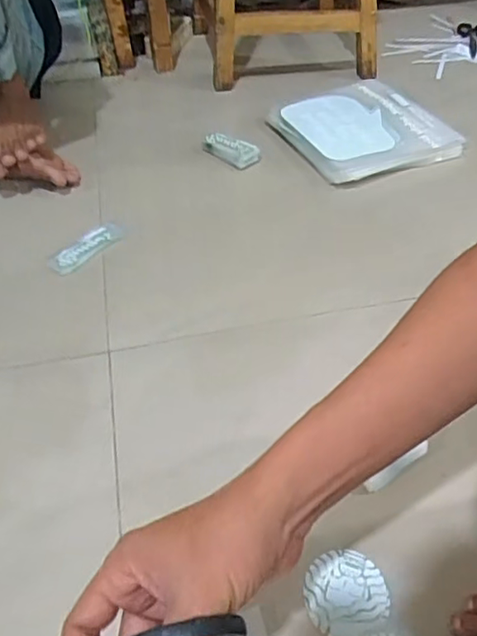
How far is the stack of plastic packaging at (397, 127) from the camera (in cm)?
102.5
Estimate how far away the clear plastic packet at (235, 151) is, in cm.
96.4
